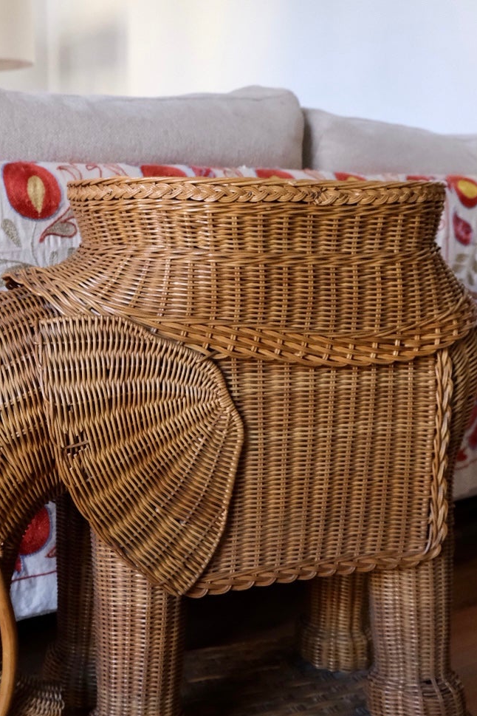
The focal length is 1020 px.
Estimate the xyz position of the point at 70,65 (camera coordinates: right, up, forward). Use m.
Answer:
(-0.70, 1.22, 4.20)

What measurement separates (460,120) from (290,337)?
203 centimetres

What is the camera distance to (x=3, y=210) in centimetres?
110

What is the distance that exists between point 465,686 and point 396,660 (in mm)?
313

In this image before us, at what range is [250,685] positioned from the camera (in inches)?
43.9

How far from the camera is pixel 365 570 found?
961 millimetres

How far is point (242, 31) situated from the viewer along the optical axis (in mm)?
3363

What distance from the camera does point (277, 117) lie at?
1.51m

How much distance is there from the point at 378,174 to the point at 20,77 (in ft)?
9.95

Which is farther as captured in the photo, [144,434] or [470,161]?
[470,161]

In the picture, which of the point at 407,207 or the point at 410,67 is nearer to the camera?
the point at 407,207

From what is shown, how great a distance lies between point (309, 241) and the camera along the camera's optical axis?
0.86 meters

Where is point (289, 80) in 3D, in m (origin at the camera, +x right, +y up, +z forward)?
(0.16, 0.86, 3.20)

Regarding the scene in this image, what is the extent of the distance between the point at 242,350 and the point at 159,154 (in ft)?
1.83

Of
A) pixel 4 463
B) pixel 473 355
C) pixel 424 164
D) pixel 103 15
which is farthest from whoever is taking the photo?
pixel 103 15

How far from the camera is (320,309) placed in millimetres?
876

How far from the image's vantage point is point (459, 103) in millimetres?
2725

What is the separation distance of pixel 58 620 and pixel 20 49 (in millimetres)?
2766

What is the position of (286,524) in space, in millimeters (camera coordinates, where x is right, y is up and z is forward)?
(41, -145, 898)

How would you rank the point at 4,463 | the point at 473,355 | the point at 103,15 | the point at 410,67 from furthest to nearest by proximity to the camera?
the point at 103,15 > the point at 410,67 > the point at 473,355 > the point at 4,463

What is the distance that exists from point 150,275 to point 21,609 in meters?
0.51

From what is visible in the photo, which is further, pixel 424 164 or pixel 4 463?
pixel 424 164

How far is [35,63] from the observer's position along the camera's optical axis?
13.9 feet
